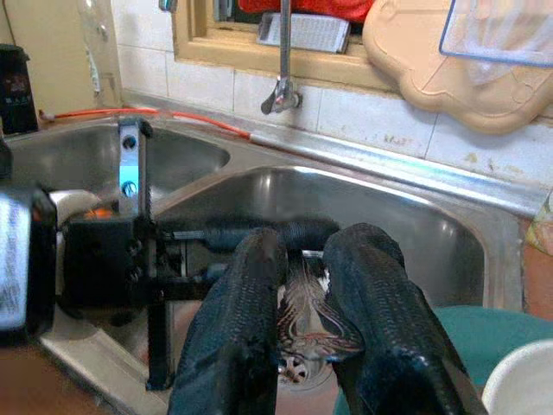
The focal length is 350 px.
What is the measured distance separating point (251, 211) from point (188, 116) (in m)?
0.281

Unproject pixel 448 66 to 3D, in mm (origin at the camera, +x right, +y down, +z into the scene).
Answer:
(232, -183, 459)

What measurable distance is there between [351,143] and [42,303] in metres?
0.537

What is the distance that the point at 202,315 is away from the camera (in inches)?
2.60

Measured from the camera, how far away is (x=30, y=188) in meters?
0.100

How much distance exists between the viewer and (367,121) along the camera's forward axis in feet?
1.844

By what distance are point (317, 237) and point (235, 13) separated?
2.310ft

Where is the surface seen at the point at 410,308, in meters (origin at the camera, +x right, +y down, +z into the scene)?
(0.025, 0.019, 0.062)

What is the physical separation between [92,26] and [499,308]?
90.7 centimetres

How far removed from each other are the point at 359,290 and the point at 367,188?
1.457ft

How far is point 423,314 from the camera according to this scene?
0.061 meters

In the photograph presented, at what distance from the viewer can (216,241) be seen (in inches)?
6.04

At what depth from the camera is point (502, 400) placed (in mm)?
148

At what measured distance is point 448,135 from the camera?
50.3 cm

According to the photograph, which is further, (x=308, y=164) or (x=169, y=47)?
(x=169, y=47)

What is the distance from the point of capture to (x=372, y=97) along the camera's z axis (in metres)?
0.545

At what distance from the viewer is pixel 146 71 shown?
2.638 ft

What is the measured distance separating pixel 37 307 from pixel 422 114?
530mm

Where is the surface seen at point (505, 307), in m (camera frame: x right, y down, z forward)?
(0.200, 0.091, 0.296)

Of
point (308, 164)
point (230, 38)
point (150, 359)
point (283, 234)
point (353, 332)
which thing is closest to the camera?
point (353, 332)

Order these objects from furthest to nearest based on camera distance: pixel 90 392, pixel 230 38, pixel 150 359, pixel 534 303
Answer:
pixel 230 38, pixel 534 303, pixel 90 392, pixel 150 359

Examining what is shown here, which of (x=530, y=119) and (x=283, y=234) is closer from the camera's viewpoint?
(x=283, y=234)

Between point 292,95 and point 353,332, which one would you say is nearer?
point 353,332
